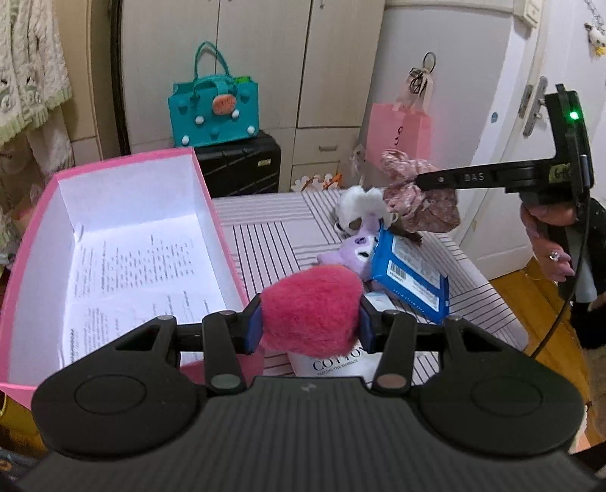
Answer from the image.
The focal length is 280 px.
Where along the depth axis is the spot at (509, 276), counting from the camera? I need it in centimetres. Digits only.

138.7

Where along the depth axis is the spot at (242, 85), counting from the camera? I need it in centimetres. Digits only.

81.0

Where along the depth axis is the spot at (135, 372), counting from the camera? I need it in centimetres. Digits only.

5.5

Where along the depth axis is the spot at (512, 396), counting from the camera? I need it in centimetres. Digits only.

4.5

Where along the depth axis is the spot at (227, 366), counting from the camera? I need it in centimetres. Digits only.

6.6

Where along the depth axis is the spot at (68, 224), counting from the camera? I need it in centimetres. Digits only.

29.2

